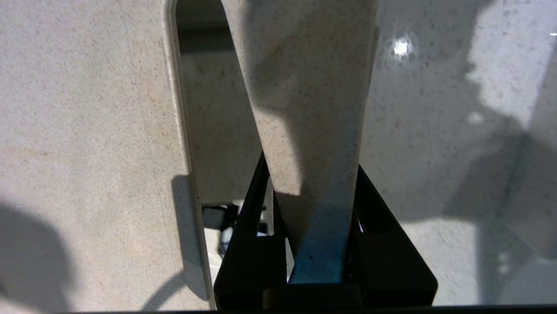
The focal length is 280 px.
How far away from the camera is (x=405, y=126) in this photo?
180 millimetres

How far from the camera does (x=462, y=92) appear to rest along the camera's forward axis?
0.562 ft

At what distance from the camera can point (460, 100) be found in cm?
17.4

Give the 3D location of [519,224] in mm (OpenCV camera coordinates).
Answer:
(160, 44, 186)

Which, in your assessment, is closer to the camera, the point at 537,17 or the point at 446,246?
the point at 537,17

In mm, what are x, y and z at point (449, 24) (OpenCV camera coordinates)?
(95, -75, 155)

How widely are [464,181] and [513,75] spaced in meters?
0.074

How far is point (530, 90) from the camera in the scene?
0.550 feet

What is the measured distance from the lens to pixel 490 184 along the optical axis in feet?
0.651

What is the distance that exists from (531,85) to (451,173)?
69 mm

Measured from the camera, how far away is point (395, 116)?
0.582 ft

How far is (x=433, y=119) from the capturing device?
0.179 metres

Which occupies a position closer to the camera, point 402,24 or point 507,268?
point 402,24

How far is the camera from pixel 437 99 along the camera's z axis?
0.173m

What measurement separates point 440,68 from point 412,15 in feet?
0.119

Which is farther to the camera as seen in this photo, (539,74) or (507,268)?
(507,268)

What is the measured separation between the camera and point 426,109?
0.176 meters

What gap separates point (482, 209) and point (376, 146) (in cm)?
10.0

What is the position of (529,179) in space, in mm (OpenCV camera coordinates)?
(158, 13, 176)

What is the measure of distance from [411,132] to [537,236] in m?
0.101

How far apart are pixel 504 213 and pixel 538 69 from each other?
0.323ft
